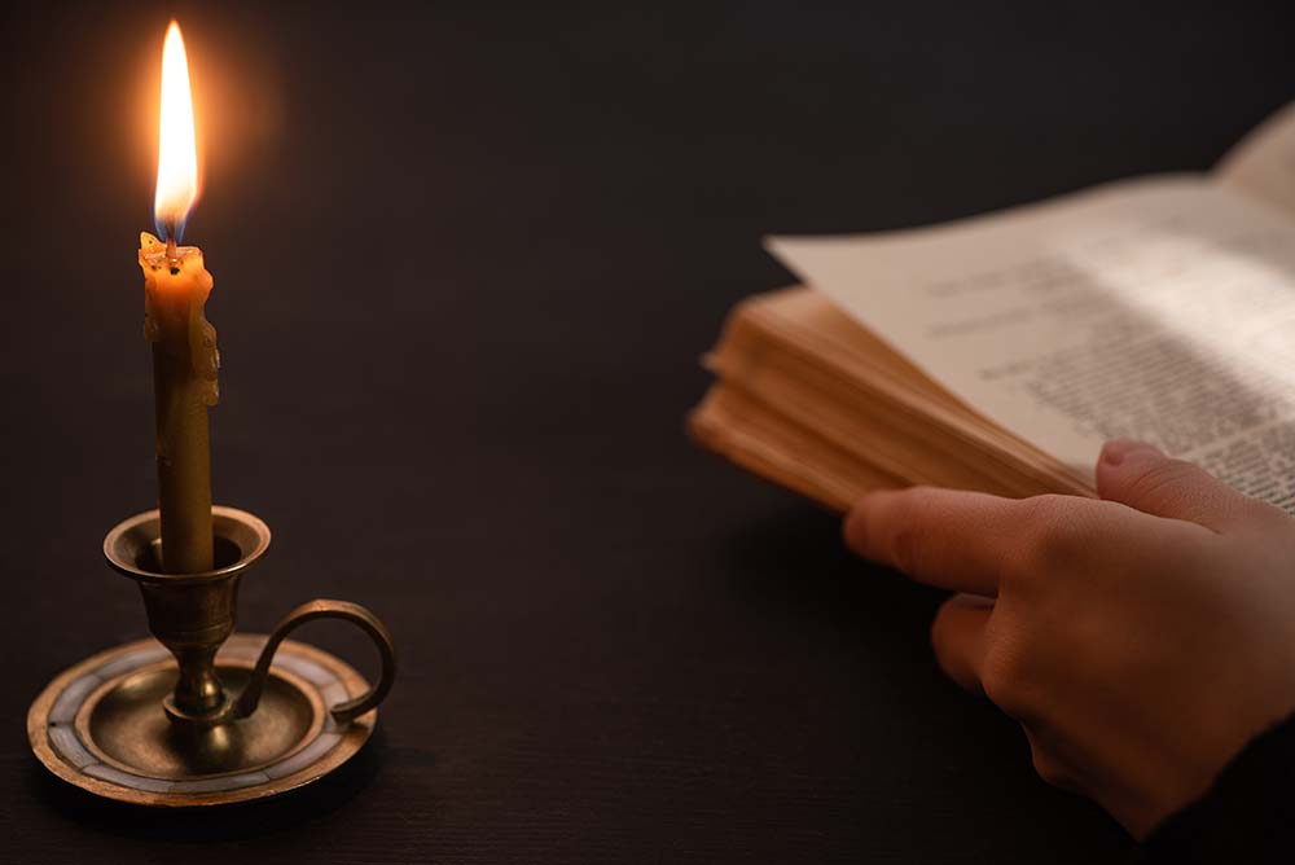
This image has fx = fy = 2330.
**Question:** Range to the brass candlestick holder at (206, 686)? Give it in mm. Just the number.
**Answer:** 617

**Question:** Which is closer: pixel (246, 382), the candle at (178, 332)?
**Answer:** candle at (178, 332)

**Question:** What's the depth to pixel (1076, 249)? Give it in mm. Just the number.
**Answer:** 899

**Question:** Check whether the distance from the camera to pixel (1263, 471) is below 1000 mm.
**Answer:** yes

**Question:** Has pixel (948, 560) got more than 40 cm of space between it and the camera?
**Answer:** yes

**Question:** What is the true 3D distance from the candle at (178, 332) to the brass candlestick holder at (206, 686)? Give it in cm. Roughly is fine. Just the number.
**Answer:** 10

